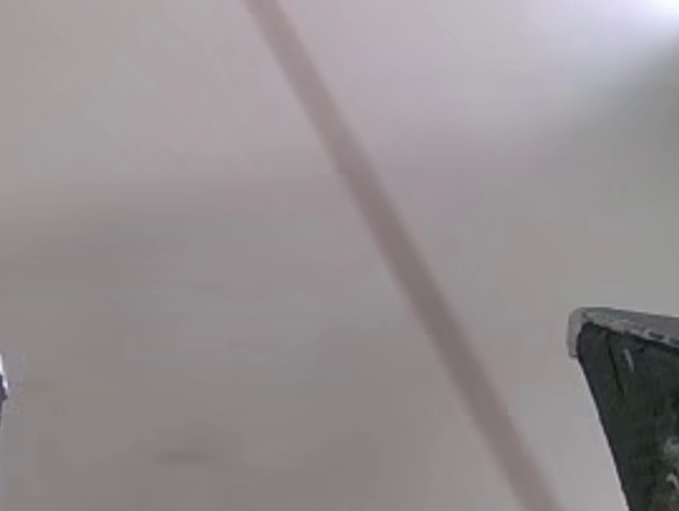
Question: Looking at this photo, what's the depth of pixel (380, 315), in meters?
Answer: 0.21 m

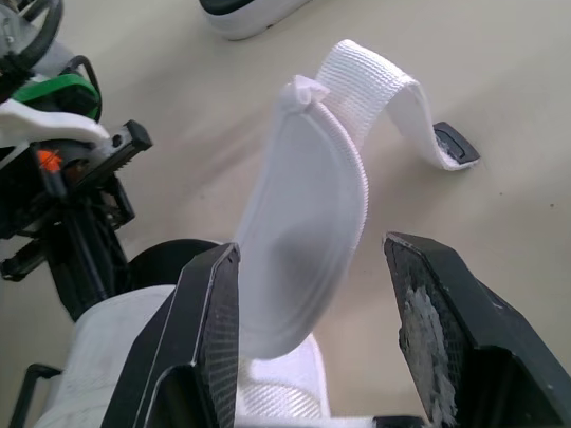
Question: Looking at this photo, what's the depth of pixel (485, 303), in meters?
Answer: 0.07 m

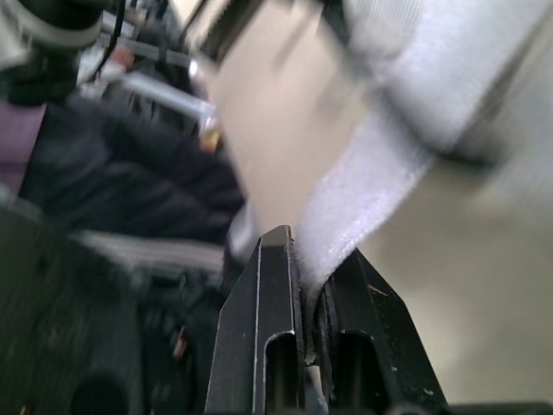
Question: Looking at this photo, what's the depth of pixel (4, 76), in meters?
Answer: 0.26 m

